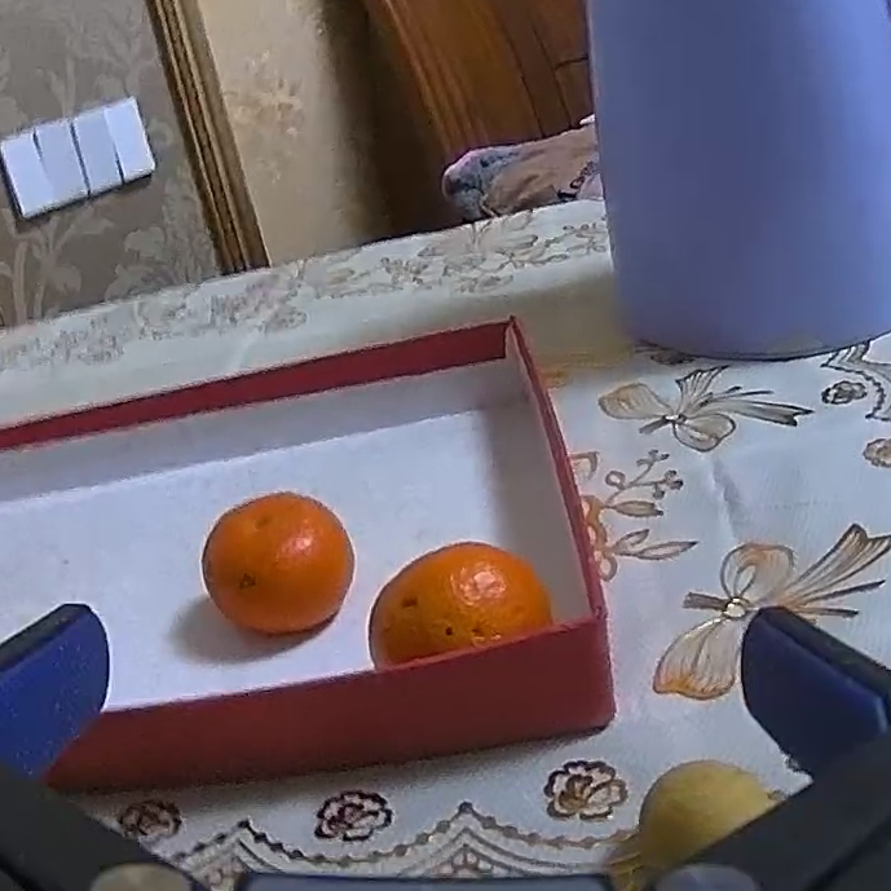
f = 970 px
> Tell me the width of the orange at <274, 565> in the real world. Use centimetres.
4.4 centimetres.
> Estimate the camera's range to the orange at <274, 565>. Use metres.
0.265 metres.
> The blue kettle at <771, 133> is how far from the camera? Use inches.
14.0 inches.
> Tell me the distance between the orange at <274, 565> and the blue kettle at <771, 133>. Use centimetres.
25.0 centimetres.
